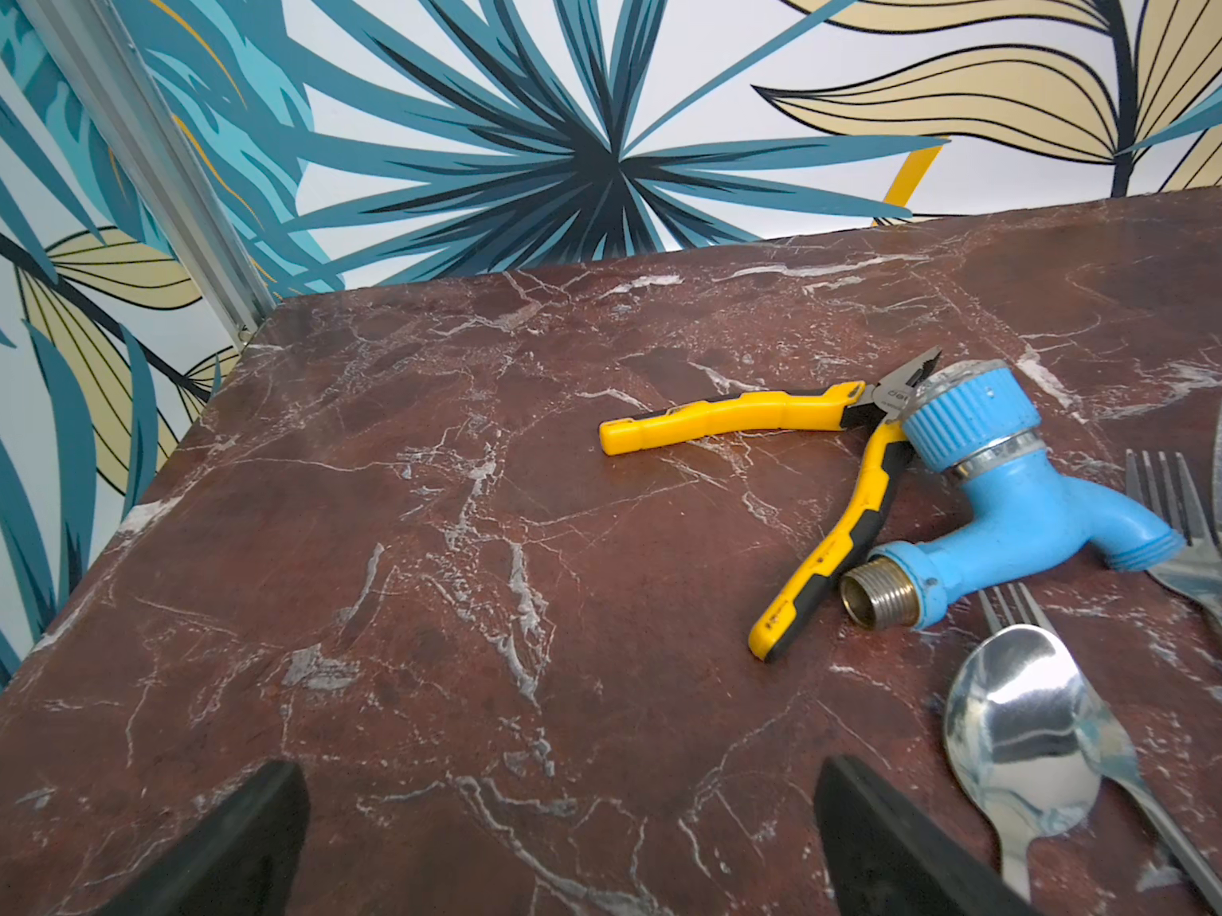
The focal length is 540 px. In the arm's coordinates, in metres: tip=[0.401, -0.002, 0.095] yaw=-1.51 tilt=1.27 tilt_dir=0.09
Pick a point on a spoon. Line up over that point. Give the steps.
Spoon: at (1025, 771)
Spot straight below the gripper: (591, 885)
Error right in the picture ≈ 0.123 m
Error up in the picture ≈ 0.021 m
Picture right, in the arm's axes = (cos(yaw), sin(yaw)) = (cos(-1.51), sin(-1.51)) = (0.061, -0.998)
Picture up, in the arm's axes = (-sin(yaw), cos(yaw)) = (0.998, 0.061)
Move = error right * picture right + error up * picture up = 0.123 * (0.061, -0.998) + 0.021 * (0.998, 0.061) = (0.028, -0.121) m
Target = tip + move = (0.401, -0.002) + (0.028, -0.121) = (0.429, -0.123) m
Length of the move = sqrt(0.028^2 + (-0.121)^2) = 0.124 m
Lined up before the move (within 0.02 m)? 0.124 >= 0.02, so no
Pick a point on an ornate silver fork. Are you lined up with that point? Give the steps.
Ornate silver fork: at (1110, 751)
Spot straight below the gripper: (591, 885)
Error right in the picture ≈ 0.151 m
Error up in the picture ≈ 0.025 m
Picture right, in the arm's axes = (cos(yaw), sin(yaw)) = (cos(-1.51), sin(-1.51)) = (0.061, -0.998)
Picture up, in the arm's axes = (-sin(yaw), cos(yaw)) = (0.998, 0.061)
Move = error right * picture right + error up * picture up = 0.151 * (0.061, -0.998) + 0.025 * (0.998, 0.061) = (0.034, -0.149) m
Target = tip + move = (0.401, -0.002) + (0.034, -0.149) = (0.435, -0.151) m
Length of the move = sqrt(0.034^2 + (-0.149)^2) = 0.153 m
Lined up (within 0.02 m)? 0.153 >= 0.02, so no
